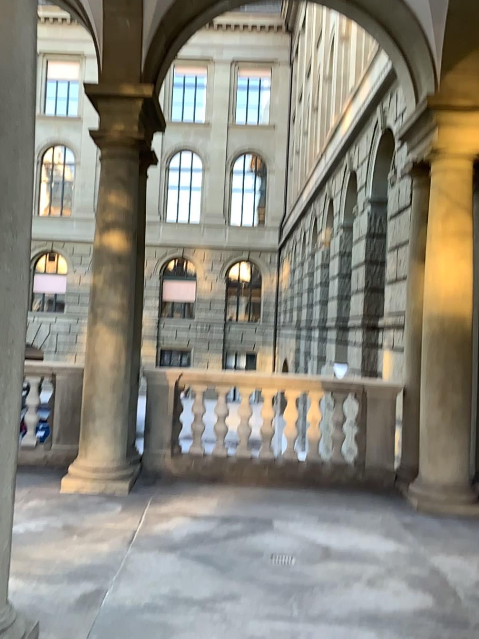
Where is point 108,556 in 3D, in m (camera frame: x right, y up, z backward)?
(-0.80, -1.44, -4.71)

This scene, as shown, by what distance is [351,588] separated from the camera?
14.4 ft

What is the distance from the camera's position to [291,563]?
15.7 ft

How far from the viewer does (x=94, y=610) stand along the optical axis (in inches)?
150

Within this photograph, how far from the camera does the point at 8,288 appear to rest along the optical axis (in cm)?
304

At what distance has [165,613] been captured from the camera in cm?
384

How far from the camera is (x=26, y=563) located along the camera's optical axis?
4.44m

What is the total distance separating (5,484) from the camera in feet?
10.2

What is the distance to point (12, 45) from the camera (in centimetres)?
310

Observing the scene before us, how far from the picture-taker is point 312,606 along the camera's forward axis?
406cm
